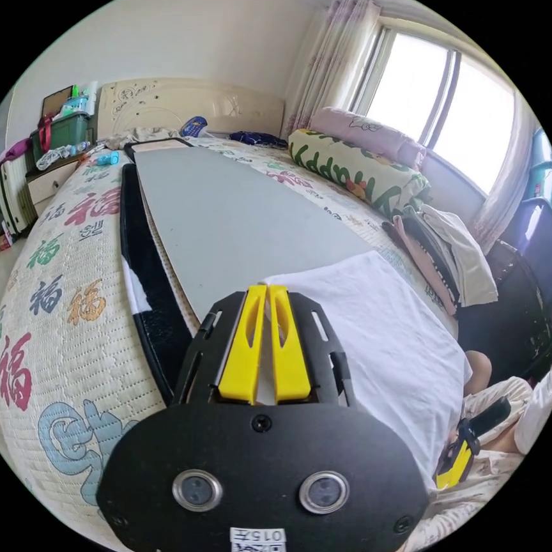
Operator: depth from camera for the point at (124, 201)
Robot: 63.9 centimetres
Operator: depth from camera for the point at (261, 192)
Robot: 101.2 centimetres
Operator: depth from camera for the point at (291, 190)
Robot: 118.6 centimetres
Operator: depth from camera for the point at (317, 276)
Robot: 56.2 centimetres
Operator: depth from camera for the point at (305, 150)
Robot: 211.0 centimetres
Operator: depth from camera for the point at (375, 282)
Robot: 64.5 centimetres
